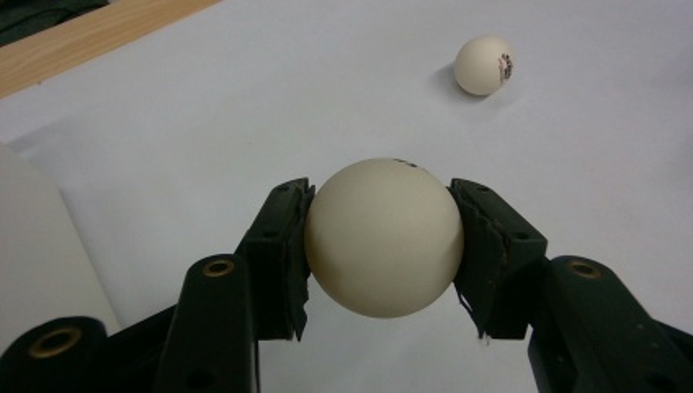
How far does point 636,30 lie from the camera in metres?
0.298

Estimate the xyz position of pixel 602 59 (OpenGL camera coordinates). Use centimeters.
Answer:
(20.6, 11.0, -28.3)

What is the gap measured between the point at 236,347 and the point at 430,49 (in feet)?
0.944

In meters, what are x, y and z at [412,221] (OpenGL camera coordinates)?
(0.014, -0.005, -0.075)

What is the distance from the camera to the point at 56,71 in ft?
0.994

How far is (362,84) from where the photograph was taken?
0.270 meters

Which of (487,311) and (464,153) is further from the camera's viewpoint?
(464,153)

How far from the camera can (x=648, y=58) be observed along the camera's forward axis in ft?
0.929

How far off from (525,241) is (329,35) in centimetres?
27.4

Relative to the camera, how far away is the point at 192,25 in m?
0.303

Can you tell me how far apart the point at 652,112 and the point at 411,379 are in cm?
25.8

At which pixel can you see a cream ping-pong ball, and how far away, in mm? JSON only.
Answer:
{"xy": [384, 238], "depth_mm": 76}

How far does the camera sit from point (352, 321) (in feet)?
0.621

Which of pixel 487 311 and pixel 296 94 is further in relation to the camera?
pixel 296 94

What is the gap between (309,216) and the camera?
90 millimetres

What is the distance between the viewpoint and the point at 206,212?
0.220 metres

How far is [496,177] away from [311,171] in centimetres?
12.1

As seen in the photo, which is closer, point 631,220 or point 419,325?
point 419,325
